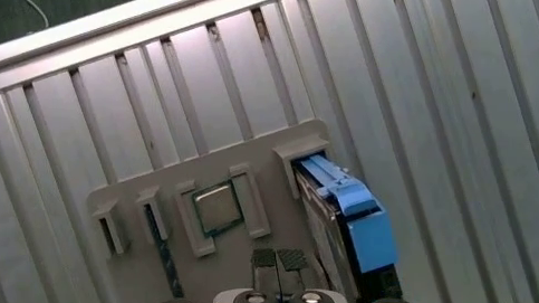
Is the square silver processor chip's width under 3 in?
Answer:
yes
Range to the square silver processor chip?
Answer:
The depth is 14.1 in.
